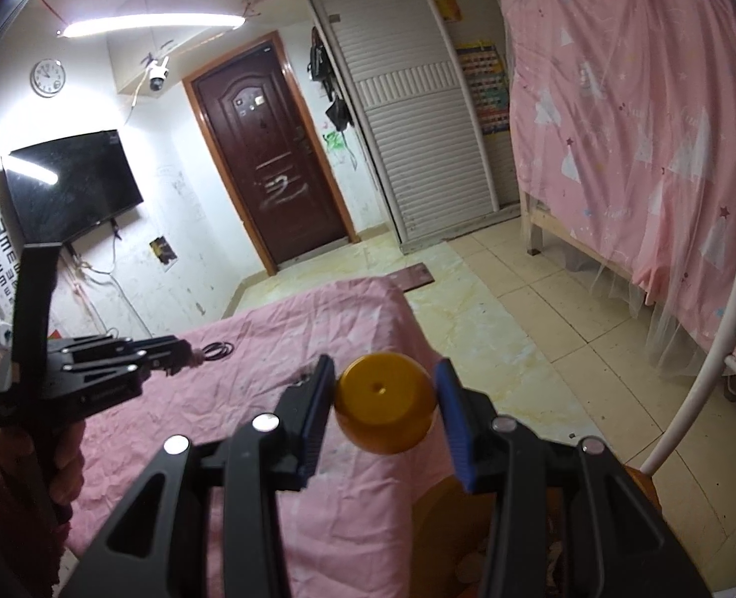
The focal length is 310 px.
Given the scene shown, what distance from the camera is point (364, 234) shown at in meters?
2.69

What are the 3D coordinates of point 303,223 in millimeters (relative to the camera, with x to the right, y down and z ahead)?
(-582, -675, 2653)

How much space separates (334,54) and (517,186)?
159.4 centimetres

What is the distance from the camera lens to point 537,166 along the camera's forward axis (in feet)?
3.98

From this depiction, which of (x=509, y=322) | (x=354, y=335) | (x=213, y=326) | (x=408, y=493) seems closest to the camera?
(x=408, y=493)

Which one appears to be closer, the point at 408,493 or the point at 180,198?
the point at 408,493

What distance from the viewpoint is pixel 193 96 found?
188.1cm

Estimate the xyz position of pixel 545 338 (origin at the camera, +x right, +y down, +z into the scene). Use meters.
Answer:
(0.715, 0.165, 1.090)

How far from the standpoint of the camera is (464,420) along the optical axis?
81mm

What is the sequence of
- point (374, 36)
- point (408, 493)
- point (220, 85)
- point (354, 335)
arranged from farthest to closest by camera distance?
point (220, 85) → point (374, 36) → point (354, 335) → point (408, 493)

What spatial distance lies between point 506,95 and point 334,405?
2344 mm

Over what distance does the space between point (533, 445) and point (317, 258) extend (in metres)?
2.71

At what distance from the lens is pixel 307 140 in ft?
7.67

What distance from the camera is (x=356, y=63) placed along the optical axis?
147.6 cm

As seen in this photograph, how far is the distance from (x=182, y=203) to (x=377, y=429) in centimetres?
261.0

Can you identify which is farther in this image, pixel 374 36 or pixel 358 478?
pixel 374 36

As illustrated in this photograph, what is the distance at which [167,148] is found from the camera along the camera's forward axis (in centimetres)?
192.9

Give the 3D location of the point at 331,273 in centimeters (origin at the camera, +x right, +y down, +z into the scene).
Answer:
(-27.7, -19.4, 233.6)

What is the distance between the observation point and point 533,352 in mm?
1064

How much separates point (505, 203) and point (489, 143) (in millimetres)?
472

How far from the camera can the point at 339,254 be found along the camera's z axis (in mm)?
2581

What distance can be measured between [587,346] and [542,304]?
334 millimetres
